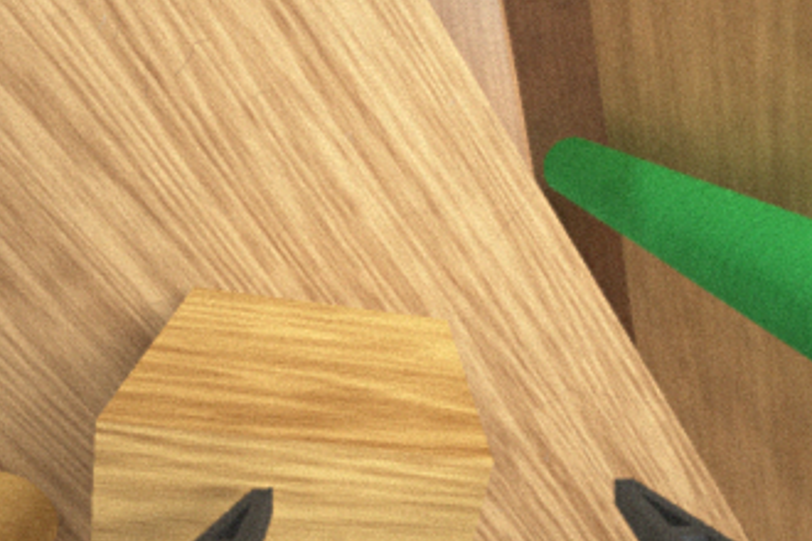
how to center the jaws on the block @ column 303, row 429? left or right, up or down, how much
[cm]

3.0 left, 0.7 up

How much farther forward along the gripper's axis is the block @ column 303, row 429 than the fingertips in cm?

1.5

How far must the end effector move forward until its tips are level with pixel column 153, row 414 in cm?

1.2

